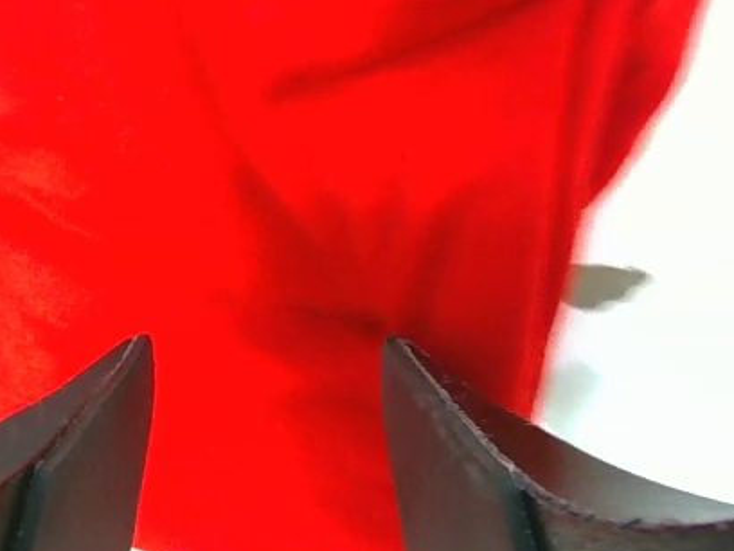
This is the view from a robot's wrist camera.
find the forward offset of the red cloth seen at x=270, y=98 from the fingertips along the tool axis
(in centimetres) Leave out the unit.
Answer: 4.2
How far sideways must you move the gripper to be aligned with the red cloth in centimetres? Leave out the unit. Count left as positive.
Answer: -0.1
